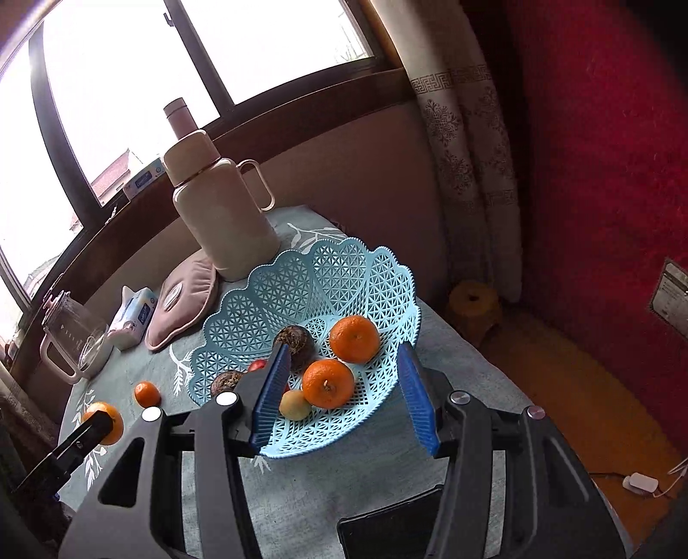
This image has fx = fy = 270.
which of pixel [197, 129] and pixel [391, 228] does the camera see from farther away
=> pixel [391, 228]
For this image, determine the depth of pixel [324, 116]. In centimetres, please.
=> 59 centimetres
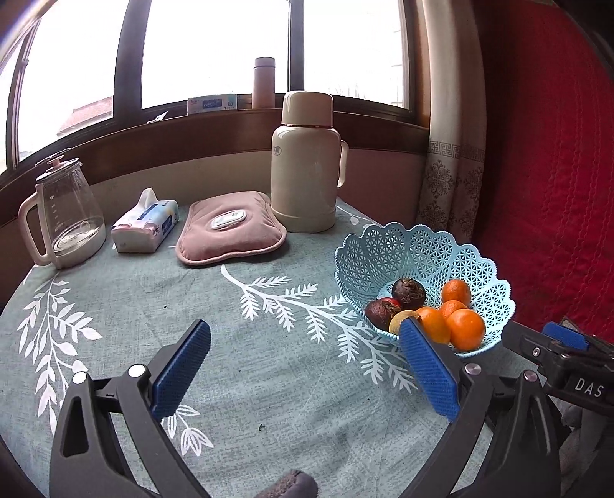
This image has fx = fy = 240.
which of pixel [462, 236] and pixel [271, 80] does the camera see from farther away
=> pixel [462, 236]
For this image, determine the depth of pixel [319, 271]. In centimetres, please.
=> 31 centimetres
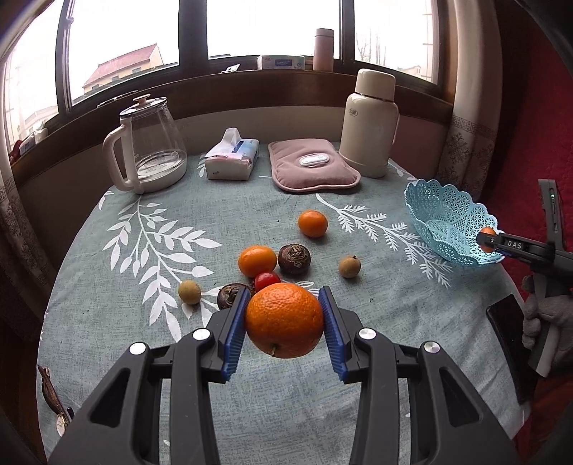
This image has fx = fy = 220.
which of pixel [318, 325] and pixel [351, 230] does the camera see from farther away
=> pixel [351, 230]
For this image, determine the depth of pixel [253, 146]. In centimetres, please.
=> 47 centimetres
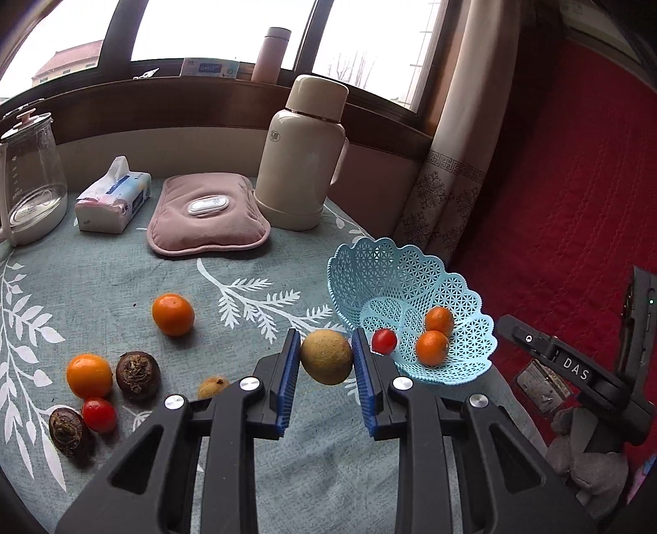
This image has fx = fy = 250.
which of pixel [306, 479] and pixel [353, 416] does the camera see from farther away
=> pixel [353, 416]
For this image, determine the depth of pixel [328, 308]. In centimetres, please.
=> 29 centimetres
